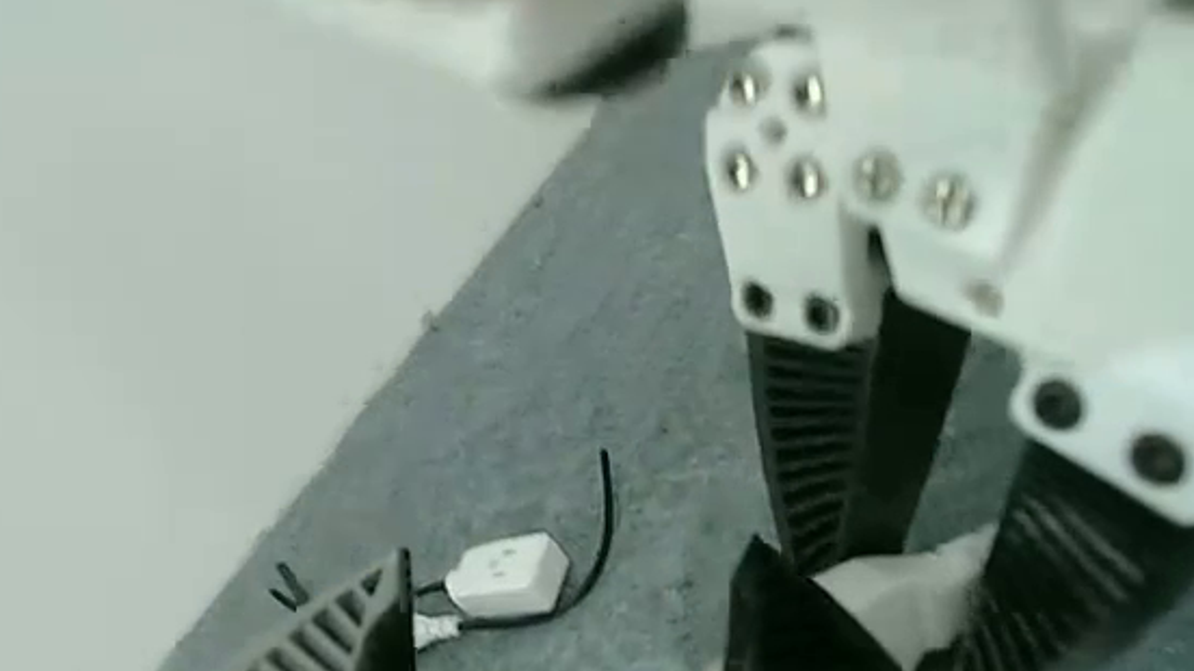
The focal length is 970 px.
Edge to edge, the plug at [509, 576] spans 0.033m.
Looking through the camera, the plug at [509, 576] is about 0.420m away.
